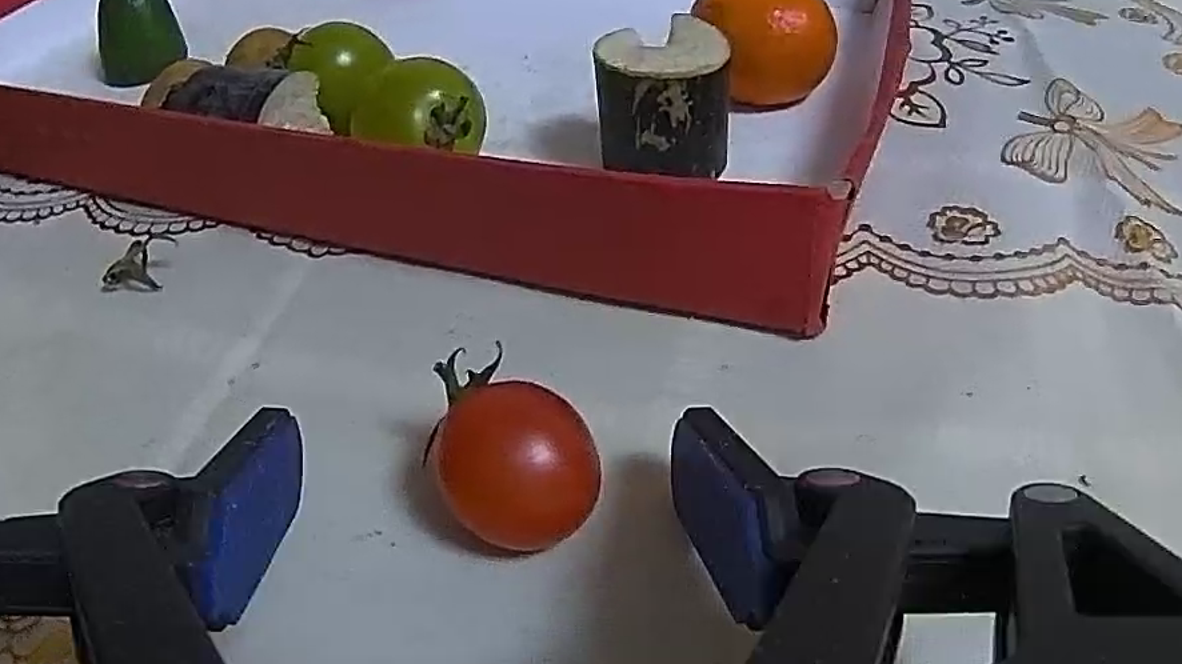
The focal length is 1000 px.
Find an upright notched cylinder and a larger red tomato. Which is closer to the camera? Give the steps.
Upright notched cylinder: pixel (663, 100), depth ~ 23.5 cm
Larger red tomato: pixel (516, 463), depth ~ 13.7 cm
Compare the depths: 13.7 < 23.5
Answer: larger red tomato
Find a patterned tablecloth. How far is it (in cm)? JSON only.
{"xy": [1034, 370], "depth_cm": 18.0}
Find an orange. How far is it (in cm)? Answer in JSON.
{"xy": [767, 36], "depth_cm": 26.8}
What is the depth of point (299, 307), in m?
0.22
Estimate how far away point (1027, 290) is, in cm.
20.2
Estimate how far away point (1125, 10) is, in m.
0.34
